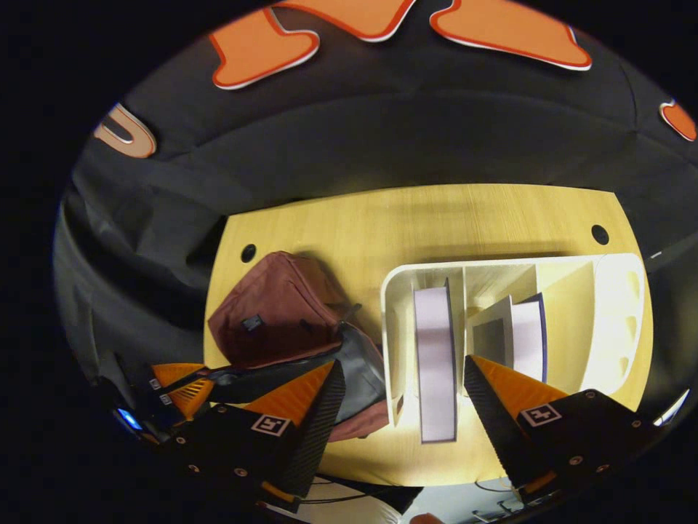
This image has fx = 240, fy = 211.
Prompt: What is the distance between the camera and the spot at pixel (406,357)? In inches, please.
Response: 13.8

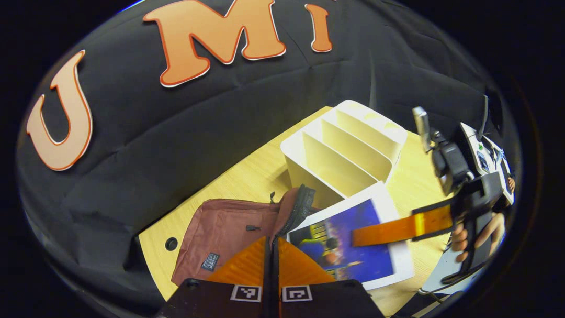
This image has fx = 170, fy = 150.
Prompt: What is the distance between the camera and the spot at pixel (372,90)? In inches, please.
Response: 33.8

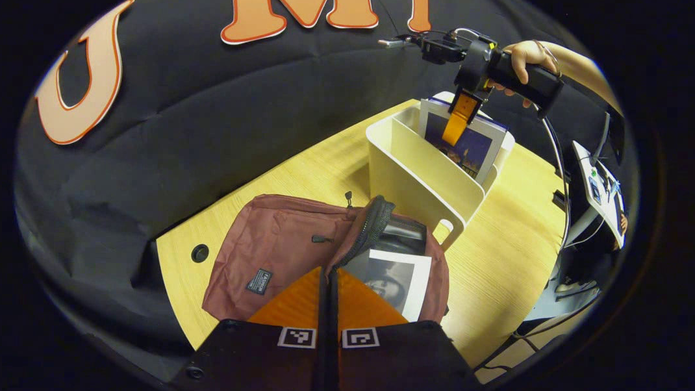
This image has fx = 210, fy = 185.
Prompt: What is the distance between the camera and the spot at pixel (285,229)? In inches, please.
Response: 12.7

